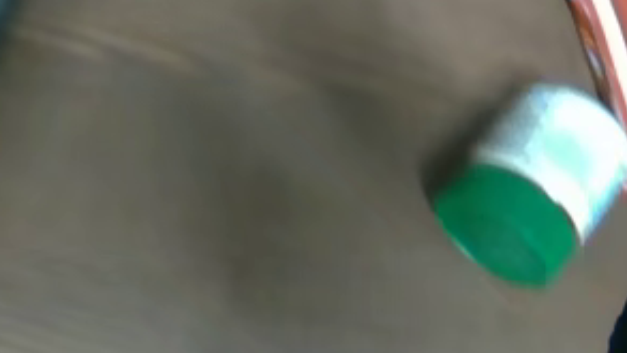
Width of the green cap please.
Approx. 63mm.
